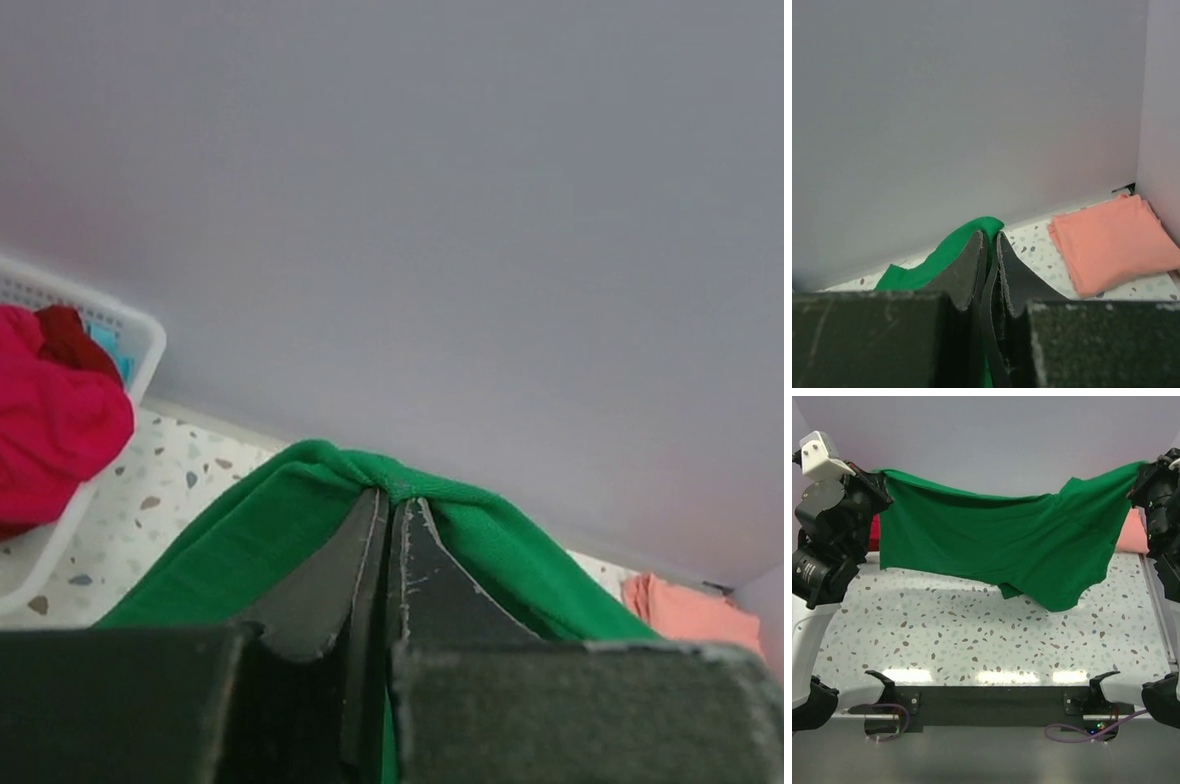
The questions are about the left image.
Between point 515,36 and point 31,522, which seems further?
point 31,522

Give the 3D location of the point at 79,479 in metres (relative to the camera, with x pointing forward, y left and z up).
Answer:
(0.548, 0.263, -0.074)

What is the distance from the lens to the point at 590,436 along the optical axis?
780mm

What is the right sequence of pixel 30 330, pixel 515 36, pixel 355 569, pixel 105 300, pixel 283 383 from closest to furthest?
pixel 355 569, pixel 515 36, pixel 30 330, pixel 105 300, pixel 283 383

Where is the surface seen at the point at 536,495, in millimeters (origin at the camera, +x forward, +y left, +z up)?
(871, -201, -144)

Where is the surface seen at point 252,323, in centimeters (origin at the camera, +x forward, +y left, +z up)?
(70.0, 15.0, 7.5)

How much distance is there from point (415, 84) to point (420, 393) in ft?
1.132

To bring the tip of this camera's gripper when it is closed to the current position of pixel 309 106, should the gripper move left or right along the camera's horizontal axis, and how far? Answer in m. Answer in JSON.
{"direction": "left", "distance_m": 0.069}

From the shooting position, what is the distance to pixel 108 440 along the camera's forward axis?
56.9cm

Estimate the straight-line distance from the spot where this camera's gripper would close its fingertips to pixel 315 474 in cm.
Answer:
2.0

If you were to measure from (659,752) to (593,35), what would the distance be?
21.60 inches

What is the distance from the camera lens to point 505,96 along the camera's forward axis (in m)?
0.512

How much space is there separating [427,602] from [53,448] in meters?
0.552

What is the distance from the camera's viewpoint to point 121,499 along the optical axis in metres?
0.674

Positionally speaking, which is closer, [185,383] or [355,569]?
[355,569]

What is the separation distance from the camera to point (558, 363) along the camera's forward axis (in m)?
0.702

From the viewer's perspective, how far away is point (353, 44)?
0.497 meters

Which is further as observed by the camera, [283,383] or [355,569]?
[283,383]

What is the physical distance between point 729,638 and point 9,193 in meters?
1.033

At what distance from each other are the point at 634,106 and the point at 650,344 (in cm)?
25.9

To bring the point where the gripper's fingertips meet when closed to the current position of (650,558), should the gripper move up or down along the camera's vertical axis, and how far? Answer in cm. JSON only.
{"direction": "down", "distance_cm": 23.1}

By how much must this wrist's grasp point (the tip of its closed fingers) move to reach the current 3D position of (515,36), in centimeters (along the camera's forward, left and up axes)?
(33.2, -9.4, 29.7)

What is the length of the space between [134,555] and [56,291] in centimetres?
28.6

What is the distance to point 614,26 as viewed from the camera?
0.468 meters

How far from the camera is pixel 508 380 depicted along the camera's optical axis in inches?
28.59

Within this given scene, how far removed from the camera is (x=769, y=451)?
774 millimetres

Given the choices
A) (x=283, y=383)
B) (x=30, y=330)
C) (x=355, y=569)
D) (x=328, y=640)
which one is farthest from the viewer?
(x=283, y=383)
